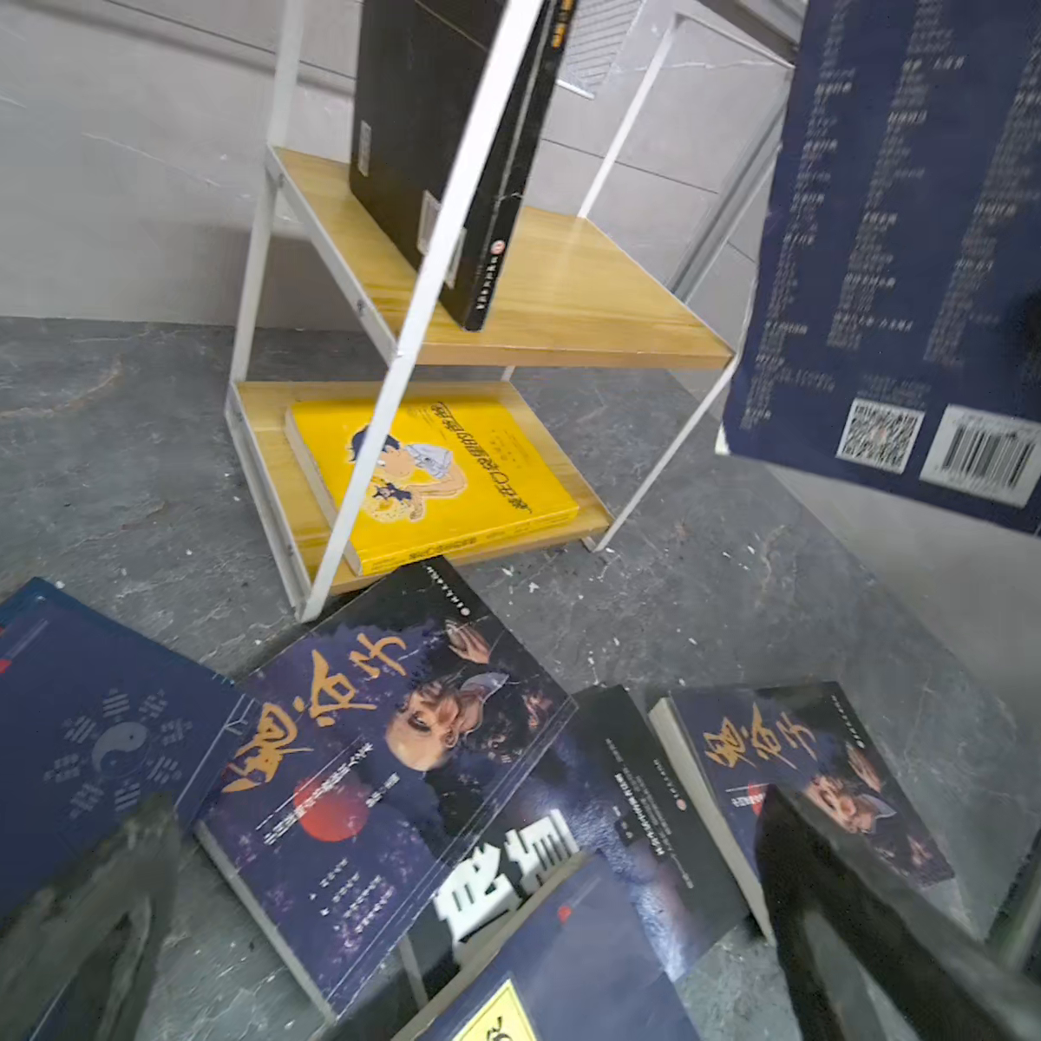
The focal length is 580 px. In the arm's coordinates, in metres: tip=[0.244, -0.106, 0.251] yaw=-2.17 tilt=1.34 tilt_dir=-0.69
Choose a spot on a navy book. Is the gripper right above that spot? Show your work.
Navy book: pixel (1017, 149)
Going straight down, the gripper lands: below the image
Error right in the image: about 0.146 m
Error up in the image: about 0.169 m
Image right, in the arm's axes = (cos(yaw), sin(yaw)) = (cos(-2.17), sin(-2.17)) = (-0.564, -0.826)
Image up, in the arm's axes = (-sin(yaw), cos(yaw)) = (0.826, -0.564)
Move = error right * image right + error up * image up = 0.146 * (-0.564, -0.826) + 0.169 * (0.826, -0.564) = (0.057, -0.216) m
Goal = tip + move = (0.244, -0.106) + (0.057, -0.216) = (0.301, -0.322) m
Distance to move = sqrt(0.057^2 + (-0.216)^2) = 0.223 m
Lined up (within 0.02 m)? 0.223 >= 0.02, so no
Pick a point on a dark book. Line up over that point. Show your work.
Dark book: pixel (415, 713)
Going straight down, the gripper lands: below the image
Error right in the image: about 0.042 m
Error up in the image: about 0.144 m
Image right, in the arm's axes = (cos(yaw), sin(yaw)) = (cos(-2.17), sin(-2.17)) = (-0.564, -0.826)
Image up, in the arm's axes = (-sin(yaw), cos(yaw)) = (0.826, -0.564)
Move = error right * image right + error up * image up = 0.042 * (-0.564, -0.826) + 0.144 * (0.826, -0.564) = (0.095, -0.116) m
Goal = tip + move = (0.244, -0.106) + (0.095, -0.116) = (0.339, -0.222) m
Distance to move = sqrt(0.095^2 + (-0.116)^2) = 0.150 m
Lined up before moving (within 0.02 m)? 0.150 >= 0.02, so no
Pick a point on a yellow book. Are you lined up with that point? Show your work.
Yellow book: pixel (461, 489)
Going straight down, the gripper lands: below the image
Error right in the image: about 0.060 m
Error up in the image: about 0.312 m
Image right, in the arm's axes = (cos(yaw), sin(yaw)) = (cos(-2.17), sin(-2.17)) = (-0.564, -0.826)
Image up, in the arm's axes = (-sin(yaw), cos(yaw)) = (0.826, -0.564)
Move = error right * image right + error up * image up = 0.060 * (-0.564, -0.826) + 0.312 * (0.826, -0.564) = (0.224, -0.226) m
Goal = tip + move = (0.244, -0.106) + (0.224, -0.226) = (0.468, -0.332) m
Distance to move = sqrt(0.224^2 + (-0.226)^2) = 0.318 m
Lined up (within 0.02 m)? 0.318 >= 0.02, so no
